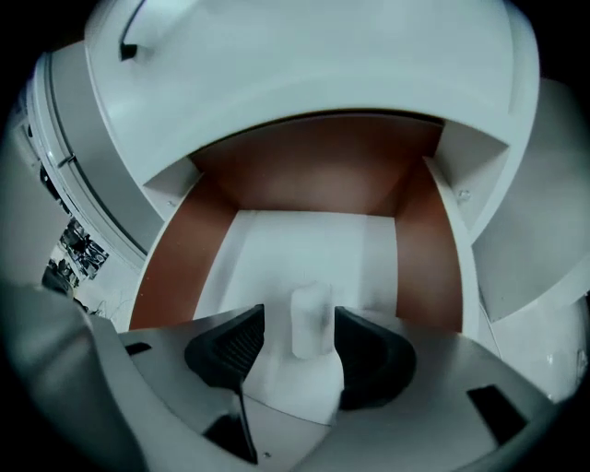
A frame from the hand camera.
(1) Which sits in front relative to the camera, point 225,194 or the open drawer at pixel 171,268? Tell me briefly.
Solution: Should be the open drawer at pixel 171,268.
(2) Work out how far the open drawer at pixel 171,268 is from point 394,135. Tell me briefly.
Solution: Approximately 246 mm.
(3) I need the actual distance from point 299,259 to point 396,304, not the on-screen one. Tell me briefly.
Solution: Best guess: 123 mm.
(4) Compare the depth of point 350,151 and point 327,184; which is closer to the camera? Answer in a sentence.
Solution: Point 350,151 is in front.
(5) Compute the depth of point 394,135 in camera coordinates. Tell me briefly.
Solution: Roughly 73 mm.
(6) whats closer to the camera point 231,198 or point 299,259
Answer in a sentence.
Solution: Point 299,259 is closer.
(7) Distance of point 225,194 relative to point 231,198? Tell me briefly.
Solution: Somewhere around 11 mm.
